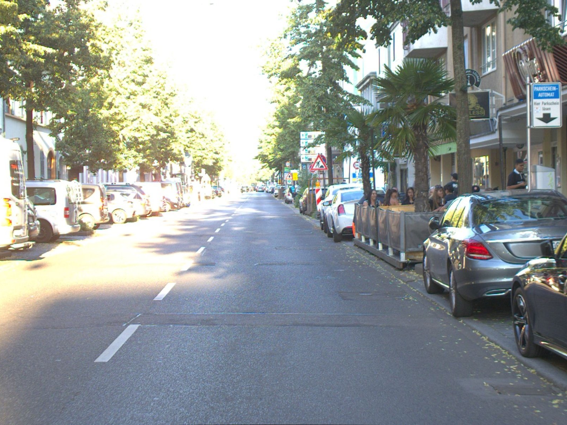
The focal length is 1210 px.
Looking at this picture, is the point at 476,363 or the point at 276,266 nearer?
the point at 476,363

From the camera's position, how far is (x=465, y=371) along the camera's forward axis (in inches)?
418

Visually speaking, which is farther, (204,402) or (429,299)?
(429,299)

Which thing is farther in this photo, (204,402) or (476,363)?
(476,363)

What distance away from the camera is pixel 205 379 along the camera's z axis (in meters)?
9.86

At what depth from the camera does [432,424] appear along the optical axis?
818 cm

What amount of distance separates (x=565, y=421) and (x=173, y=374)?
10.9ft

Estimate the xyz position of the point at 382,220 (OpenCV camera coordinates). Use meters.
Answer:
(2.16, 0.17, 26.62)

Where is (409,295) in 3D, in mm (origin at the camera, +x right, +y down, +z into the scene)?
(1849, 1207, 17822)

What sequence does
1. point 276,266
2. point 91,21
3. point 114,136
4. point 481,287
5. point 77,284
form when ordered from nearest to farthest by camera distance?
point 481,287
point 77,284
point 276,266
point 91,21
point 114,136

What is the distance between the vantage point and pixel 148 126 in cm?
6534

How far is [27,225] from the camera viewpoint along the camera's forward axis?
25187mm

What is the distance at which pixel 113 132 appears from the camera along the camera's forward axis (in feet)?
184

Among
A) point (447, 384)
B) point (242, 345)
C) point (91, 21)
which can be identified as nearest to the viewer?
point (447, 384)

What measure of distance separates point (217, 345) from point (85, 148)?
2189 inches

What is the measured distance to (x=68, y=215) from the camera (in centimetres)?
3550

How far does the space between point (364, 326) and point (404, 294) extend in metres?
4.24

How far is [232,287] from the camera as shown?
19030 millimetres

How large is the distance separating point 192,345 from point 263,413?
3.70m

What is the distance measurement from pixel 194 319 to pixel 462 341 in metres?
3.36

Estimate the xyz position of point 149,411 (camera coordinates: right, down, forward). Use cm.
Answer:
(-94, 138, 847)

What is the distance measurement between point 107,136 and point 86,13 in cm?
2510

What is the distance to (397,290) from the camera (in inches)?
727
